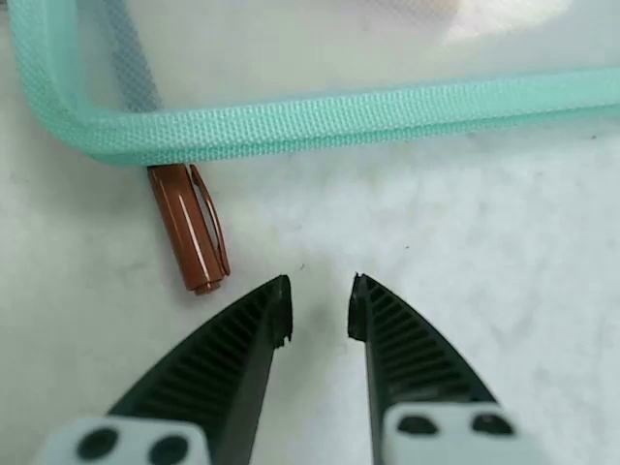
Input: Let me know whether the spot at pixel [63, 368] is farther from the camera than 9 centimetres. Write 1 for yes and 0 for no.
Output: 1
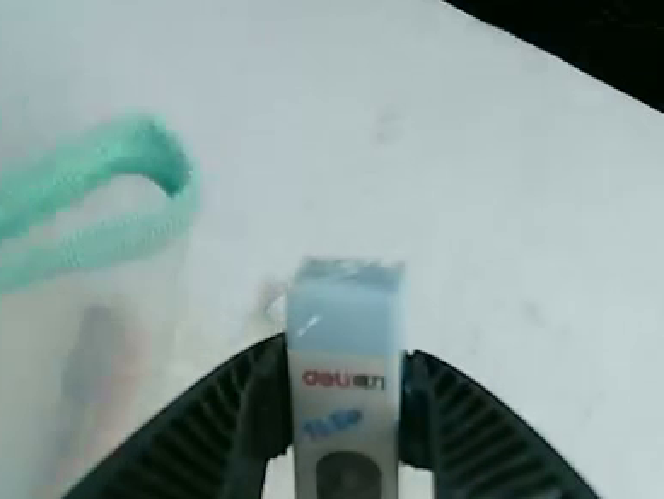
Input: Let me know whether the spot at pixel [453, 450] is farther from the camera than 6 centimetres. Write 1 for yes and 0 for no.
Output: 1
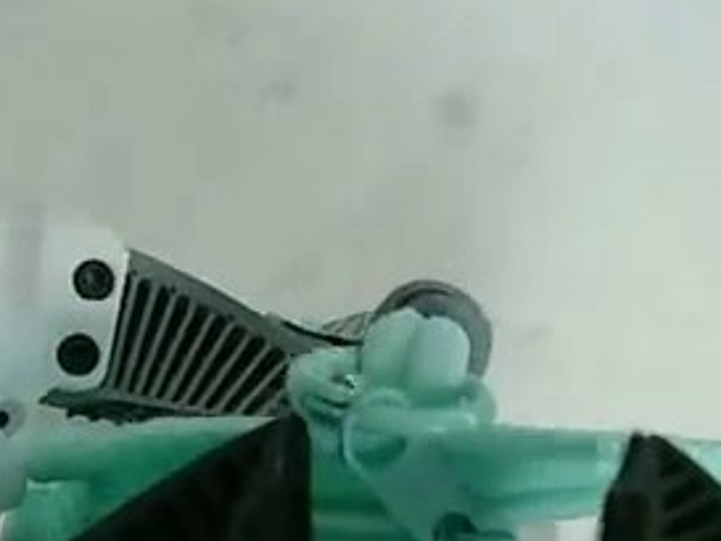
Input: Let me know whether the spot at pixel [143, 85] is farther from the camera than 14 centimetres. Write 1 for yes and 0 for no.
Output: 1
